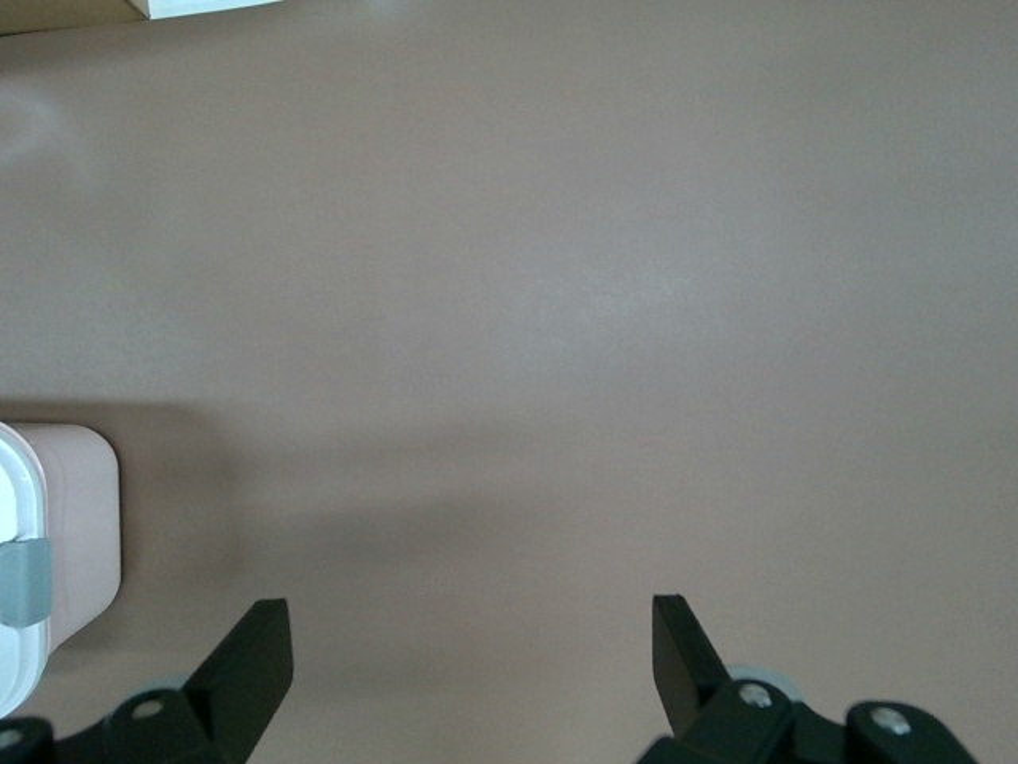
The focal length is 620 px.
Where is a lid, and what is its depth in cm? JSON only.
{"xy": [26, 572], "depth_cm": 46.7}
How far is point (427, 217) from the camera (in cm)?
59.2
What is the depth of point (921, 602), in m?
0.598
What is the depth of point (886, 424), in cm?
59.0
